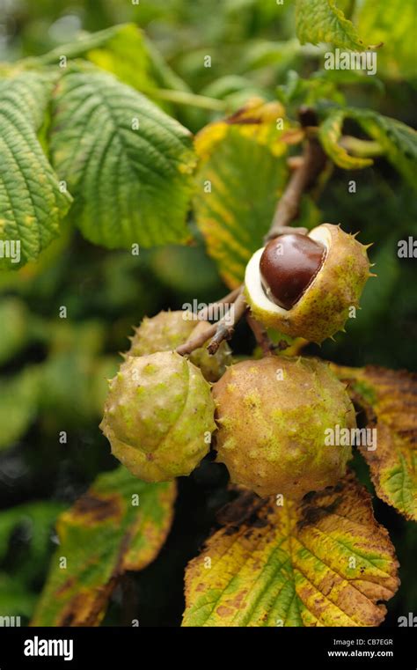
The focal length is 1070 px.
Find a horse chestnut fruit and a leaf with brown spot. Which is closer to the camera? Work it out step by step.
Horse chestnut fruit: pixel (281, 425), depth ≈ 38.1 cm
Leaf with brown spot: pixel (295, 564), depth ≈ 42.0 cm
Depths: 38.1 < 42.0
Answer: horse chestnut fruit
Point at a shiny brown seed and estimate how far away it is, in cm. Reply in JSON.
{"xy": [289, 267], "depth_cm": 39.2}
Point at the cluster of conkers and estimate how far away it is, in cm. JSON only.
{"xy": [251, 390], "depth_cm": 38.7}
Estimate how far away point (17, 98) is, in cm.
44.8
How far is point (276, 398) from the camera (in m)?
0.385
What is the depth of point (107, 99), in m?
0.459
